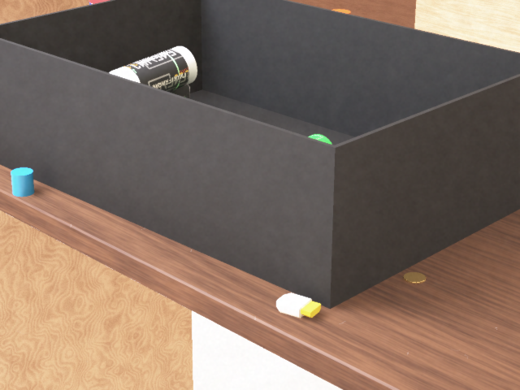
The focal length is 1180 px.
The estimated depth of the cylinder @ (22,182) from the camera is 1.4 m.
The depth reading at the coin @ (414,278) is 1.2 m.
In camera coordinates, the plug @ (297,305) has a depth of 1.1 m.
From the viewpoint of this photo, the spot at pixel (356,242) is 1.2 m away.
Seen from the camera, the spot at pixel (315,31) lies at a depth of 1.6 m.
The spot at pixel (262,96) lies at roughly 1.7 m from the camera.
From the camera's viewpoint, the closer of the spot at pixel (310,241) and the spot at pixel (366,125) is the spot at pixel (310,241).
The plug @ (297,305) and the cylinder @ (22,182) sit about 0.4 m from each other.
